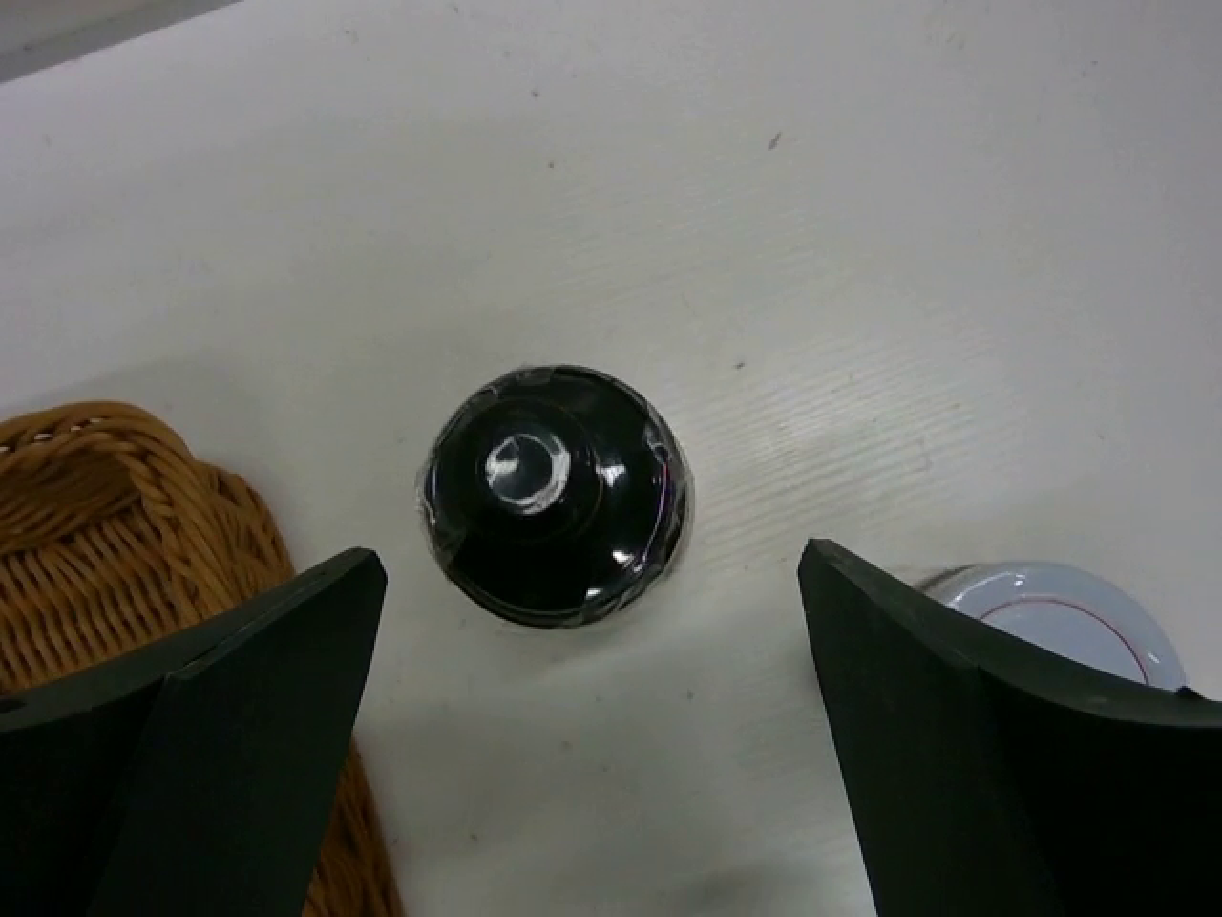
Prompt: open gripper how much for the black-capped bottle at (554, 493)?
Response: ~5.5 centimeters.

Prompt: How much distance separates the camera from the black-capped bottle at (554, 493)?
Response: ~13.7 centimeters.

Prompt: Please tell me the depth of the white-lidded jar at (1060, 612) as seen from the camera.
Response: ~16.1 centimeters.

